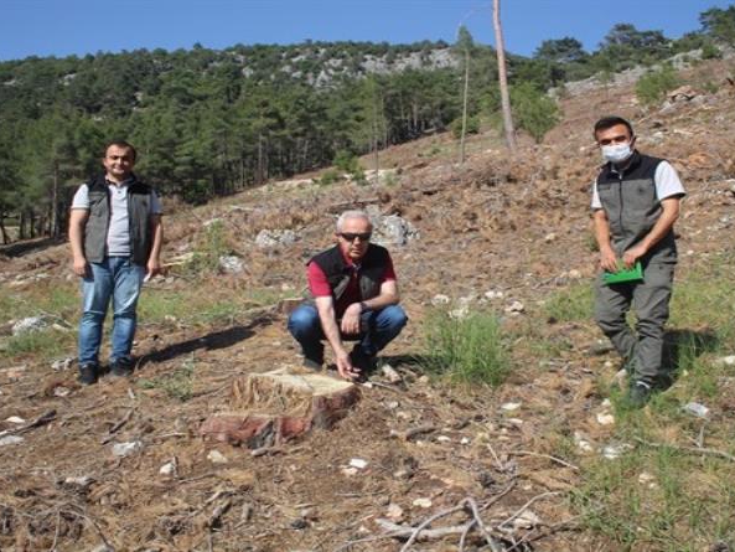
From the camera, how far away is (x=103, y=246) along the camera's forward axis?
4251 millimetres

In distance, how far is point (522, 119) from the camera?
2048cm

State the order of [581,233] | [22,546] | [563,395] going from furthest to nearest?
1. [581,233]
2. [563,395]
3. [22,546]

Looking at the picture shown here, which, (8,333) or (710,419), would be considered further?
(8,333)

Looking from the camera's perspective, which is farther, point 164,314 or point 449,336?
point 164,314

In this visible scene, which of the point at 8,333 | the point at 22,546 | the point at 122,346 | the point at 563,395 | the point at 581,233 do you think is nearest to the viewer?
the point at 22,546

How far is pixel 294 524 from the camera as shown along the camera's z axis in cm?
239

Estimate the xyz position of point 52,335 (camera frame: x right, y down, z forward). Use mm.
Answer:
(-2701, 512, 5601)

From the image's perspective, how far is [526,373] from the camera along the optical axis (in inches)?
154

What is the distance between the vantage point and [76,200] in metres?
4.20

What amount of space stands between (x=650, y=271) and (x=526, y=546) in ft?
5.65

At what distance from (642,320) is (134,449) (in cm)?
262

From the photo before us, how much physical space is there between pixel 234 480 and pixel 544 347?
2.48 m

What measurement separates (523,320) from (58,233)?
40.3 metres

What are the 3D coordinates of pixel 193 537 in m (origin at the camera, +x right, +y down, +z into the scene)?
(-0.63, 0.95, 2.33)

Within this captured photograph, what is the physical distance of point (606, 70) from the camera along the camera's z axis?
145 ft

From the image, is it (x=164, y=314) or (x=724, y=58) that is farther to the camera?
(x=724, y=58)

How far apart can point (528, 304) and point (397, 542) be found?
3.78 meters

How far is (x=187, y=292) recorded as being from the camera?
313 inches

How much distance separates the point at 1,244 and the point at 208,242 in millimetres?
37954

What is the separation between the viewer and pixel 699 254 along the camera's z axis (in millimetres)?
6128

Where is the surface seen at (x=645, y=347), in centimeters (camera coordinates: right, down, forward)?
(145, 38, 317)

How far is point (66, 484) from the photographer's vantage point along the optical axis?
9.06 ft
